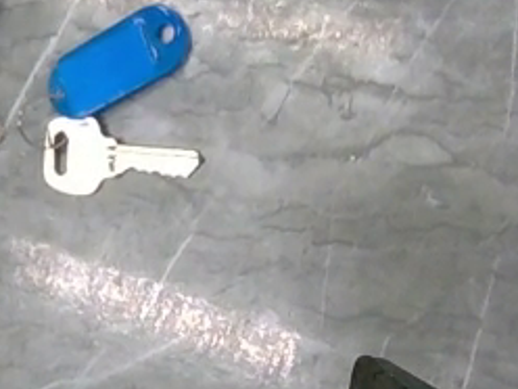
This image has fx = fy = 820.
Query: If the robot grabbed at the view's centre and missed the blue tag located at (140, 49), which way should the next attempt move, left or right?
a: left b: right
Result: a
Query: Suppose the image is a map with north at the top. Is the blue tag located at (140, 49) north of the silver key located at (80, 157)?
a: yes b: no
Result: a
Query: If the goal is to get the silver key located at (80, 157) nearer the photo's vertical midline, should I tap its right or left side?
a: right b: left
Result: b
